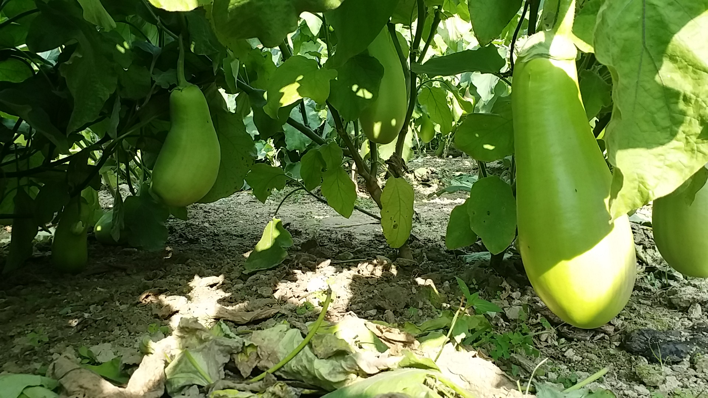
Looking at the large green eggplant at (x=187, y=150), how wide is it, in inches? 2.7
Which thing is bigger actually, the eggplant fruit skin at (x=566, y=199) or the large green eggplant at (x=187, y=150)? eggplant fruit skin
What size is the yellowing leaf at (x=396, y=211) along its longest edge, in inches? 3.9
What's the yellowing leaf at (x=396, y=211)'s width, in inches? 1.8
